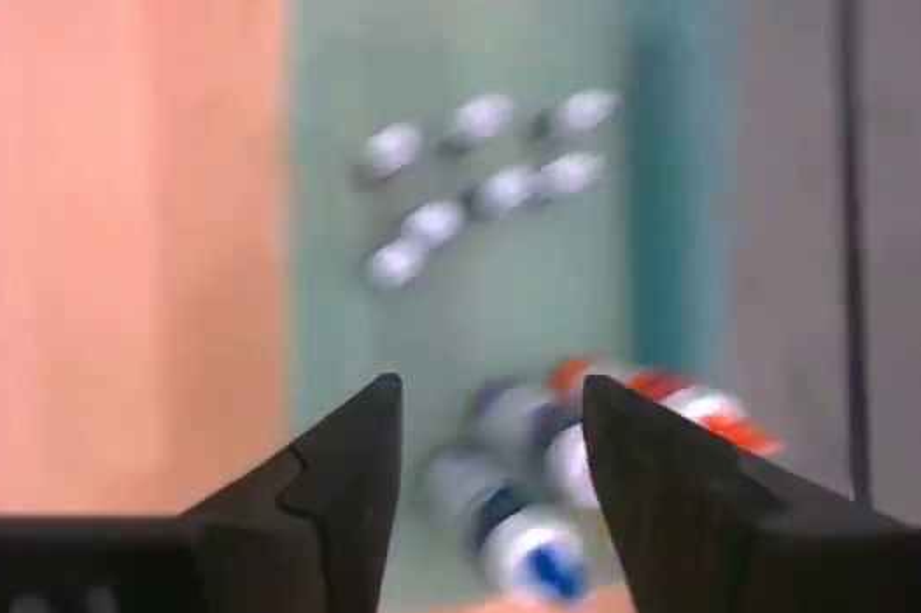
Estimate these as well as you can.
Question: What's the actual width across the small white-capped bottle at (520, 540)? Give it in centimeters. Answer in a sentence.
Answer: The estimated width of the small white-capped bottle at (520, 540) is 3.1 cm.

